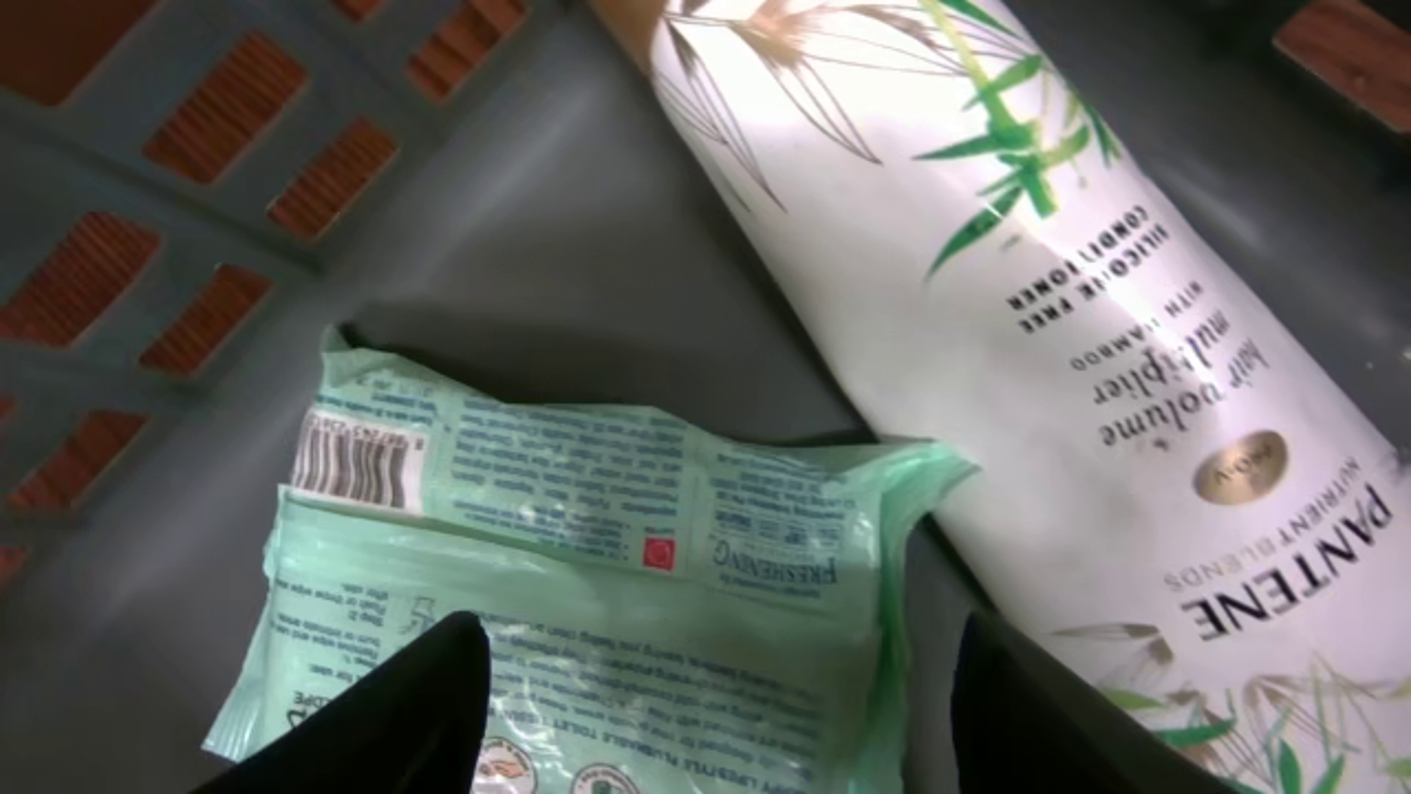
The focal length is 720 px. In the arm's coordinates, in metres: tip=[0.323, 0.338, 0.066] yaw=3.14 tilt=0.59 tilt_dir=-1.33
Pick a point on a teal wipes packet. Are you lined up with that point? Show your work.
Teal wipes packet: at (669, 559)
Where the gripper would land: (721, 624)
Offset right in the picture ≈ -0.009 m
Offset up in the picture ≈ 0.010 m
Picture right, in the arm's axes = (cos(yaw), sin(yaw)) = (cos(3.14), sin(3.14)) = (-1.000, 0.002)
Picture up, in the arm's axes = (-sin(yaw), cos(yaw)) = (-0.002, -1.000)
Move = offset right × picture right + offset up × picture up = -0.009 × (-1.000, 0.002) + 0.010 × (-0.002, -1.000) = (0.009, -0.010) m
Target = tip + move = (0.323, 0.338) + (0.009, -0.010) = (0.332, 0.328) m
Distance to move = √(0.009² + (-0.010)²) = 0.013 m
Lined up (within 0.02 m)? 0.013 < 0.02, so yes
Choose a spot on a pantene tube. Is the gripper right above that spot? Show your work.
Pantene tube: at (1178, 528)
Where the gripper would land: (721, 624)
Offset right in the picture ≈ 0.063 m
Offset up in the picture ≈ 0.016 m
Picture right, in the arm's axes = (cos(yaw), sin(yaw)) = (cos(3.14), sin(3.14)) = (-1.000, 0.002)
Picture up, in the arm's axes = (-sin(yaw), cos(yaw)) = (-0.002, -1.000)
Move = offset right × picture right + offset up × picture up = 0.063 × (-1.000, 0.002) + 0.016 × (-0.002, -1.000) = (-0.063, -0.016) m
Target = tip + move = (0.323, 0.338) + (-0.063, -0.016) = (0.260, 0.322) m
Distance to move = √((-0.063)² + (-0.016)²) = 0.065 m
Lined up (within 0.02 m)? 0.065 ≥ 0.02, so no
